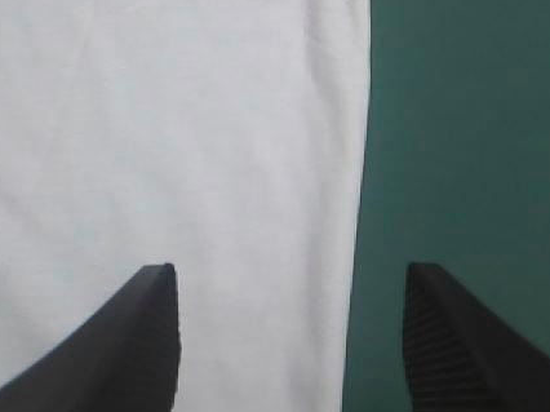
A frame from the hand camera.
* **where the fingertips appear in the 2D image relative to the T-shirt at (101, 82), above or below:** below
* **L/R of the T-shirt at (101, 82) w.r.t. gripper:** left
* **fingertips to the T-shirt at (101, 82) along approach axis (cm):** 22.0
